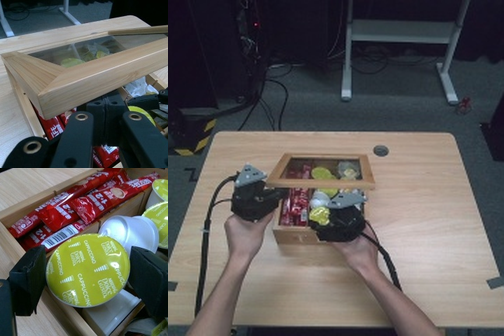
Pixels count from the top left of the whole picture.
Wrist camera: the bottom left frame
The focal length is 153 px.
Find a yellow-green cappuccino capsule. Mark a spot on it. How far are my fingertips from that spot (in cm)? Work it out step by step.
Where the fingertips would meet: at (87, 260), depth ≈ 11.2 cm
Yellow-green cappuccino capsule: at (88, 268), depth ≈ 7.9 cm
Ahead = object depth - fingertip depth = 7.9 - 11.2 = -3.3 cm
Right of the fingertips ≈ -0.2 cm
Down from the fingertips ≈ 0.2 cm
Total distance = sqrt(ahead^2 + right^2 + down^2) = sqrt((-3.3)^2 + (-0.2)^2 + 0.2^2) = 3.3 cm
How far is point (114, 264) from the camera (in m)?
0.077
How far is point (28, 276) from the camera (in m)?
0.067
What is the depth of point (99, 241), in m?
0.087
